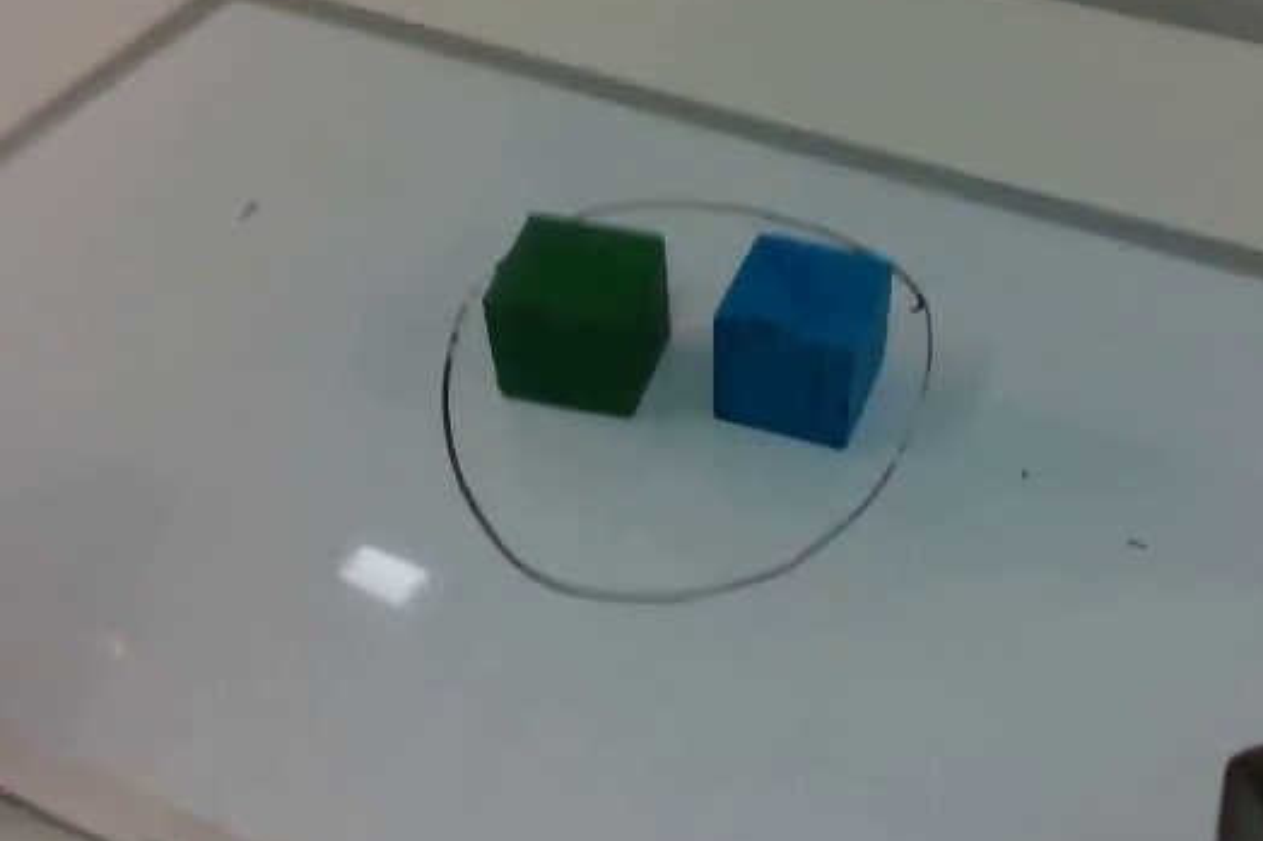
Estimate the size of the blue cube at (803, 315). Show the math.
Real size ≈ 6.8 cm
Endpoints: (776, 433), (821, 243)
Size in the image = sqrt((821 - 776)^2 + (433 - 243)^2) = 195 px
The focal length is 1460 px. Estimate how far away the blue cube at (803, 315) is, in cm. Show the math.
Distance = focal length * real size / size in the image = 1460 * 6.8 / 195 = 50.9 cm
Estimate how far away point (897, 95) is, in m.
0.671
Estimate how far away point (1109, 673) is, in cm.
45.2
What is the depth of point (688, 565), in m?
0.480
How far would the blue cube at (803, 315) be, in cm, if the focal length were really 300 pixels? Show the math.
Distance = focal length * real size / size in the image = 300 * 6.8 / 195 = 10.5 cm
